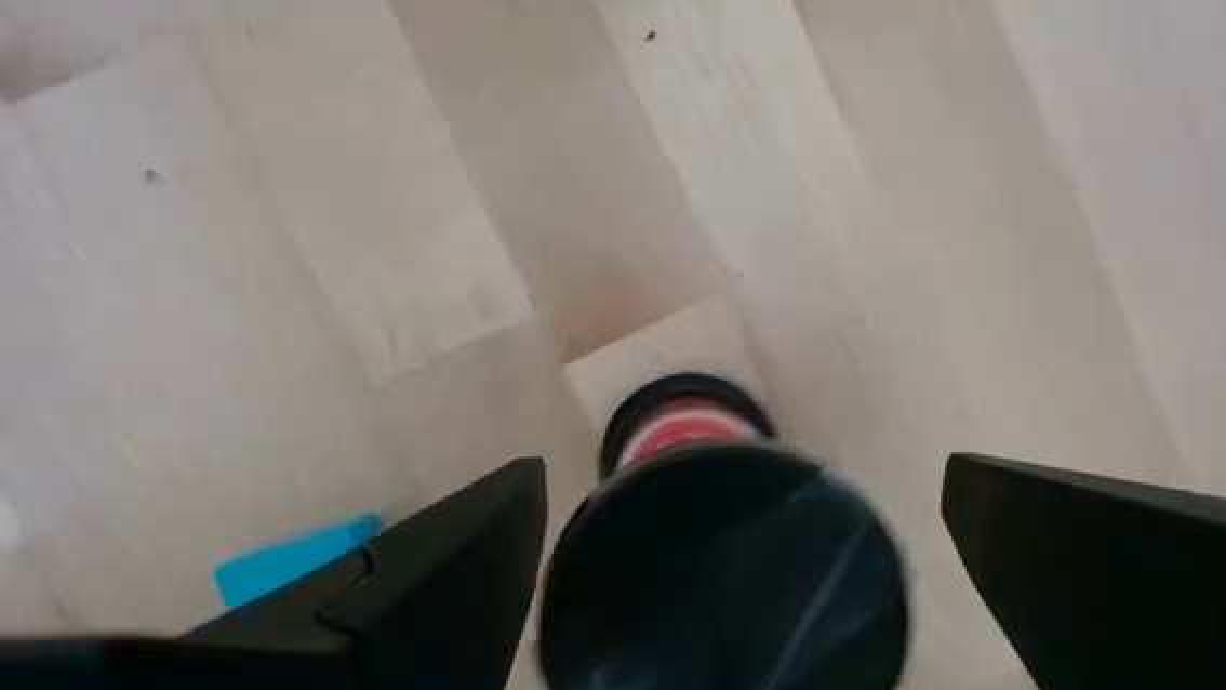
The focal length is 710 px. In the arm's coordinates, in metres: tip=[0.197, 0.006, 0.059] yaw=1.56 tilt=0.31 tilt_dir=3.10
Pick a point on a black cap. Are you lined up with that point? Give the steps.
Black cap: at (725, 600)
Going straight down, the gripper lands at: (758, 489)
Error right in the image ~ -0.007 m
Error up in the image ~ -0.007 m
Image right, in the arm's axes = (cos(yaw), sin(yaw)) = (cos(1.56), sin(1.56)) = (0.011, 1.000)
Image up, in the arm's axes = (-sin(yaw), cos(yaw)) = (-1.000, 0.011)
Move = error right * image right + error up * image up = -0.007 * (0.011, 1.000) + (-0.007) * (-1.000, 0.011) = (0.007, -0.007) m
Goal = tip + move = (0.197, 0.006) + (0.007, -0.007) = (0.204, -0.001) m
Distance to move = sqrt(0.007**2 + (-0.007)**2) = 0.010 m
Lined up (within 0.02 m)? 0.010 < 0.02, so yes
